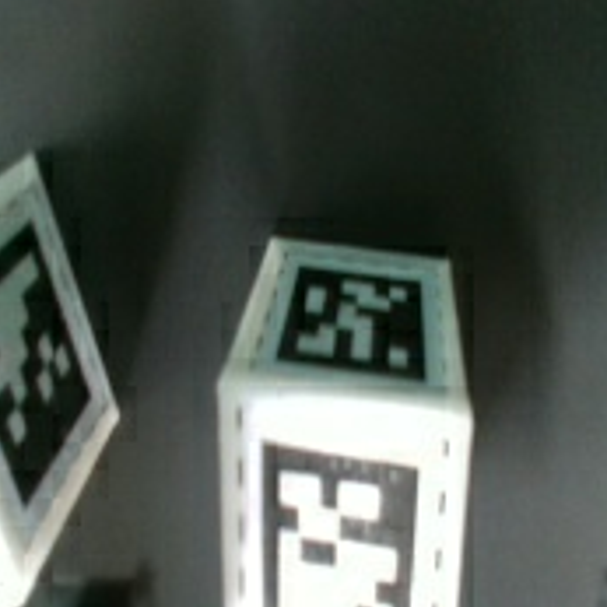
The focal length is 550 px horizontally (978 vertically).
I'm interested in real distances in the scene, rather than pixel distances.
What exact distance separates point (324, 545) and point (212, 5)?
50 mm

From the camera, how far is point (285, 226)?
0.10m

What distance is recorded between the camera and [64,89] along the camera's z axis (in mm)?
96

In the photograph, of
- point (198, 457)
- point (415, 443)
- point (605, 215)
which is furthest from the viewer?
point (198, 457)

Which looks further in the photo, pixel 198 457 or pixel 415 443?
pixel 198 457

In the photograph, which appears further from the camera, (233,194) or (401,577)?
(233,194)

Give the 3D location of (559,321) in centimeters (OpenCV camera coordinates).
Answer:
(4.3, 0.2, 9.2)

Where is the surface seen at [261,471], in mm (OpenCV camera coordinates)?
(-5, 12, 71)

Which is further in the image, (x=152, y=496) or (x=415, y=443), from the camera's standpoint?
(x=152, y=496)

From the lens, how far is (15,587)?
8.0cm

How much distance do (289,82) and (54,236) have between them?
0.04 m

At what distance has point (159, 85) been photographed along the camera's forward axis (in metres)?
0.09

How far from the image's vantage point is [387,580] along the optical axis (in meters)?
0.07

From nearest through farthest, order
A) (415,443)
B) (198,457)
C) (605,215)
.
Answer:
(415,443)
(605,215)
(198,457)

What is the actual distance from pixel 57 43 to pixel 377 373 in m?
0.06

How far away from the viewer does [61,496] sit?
9.1 centimetres

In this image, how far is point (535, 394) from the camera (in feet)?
0.31

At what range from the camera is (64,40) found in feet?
0.31

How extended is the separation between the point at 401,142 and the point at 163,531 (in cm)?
6.4

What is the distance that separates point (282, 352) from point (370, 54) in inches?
1.25

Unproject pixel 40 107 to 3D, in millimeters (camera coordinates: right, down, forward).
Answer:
(-44, -19, 97)

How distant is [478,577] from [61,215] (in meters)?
0.09

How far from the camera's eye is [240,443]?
70mm
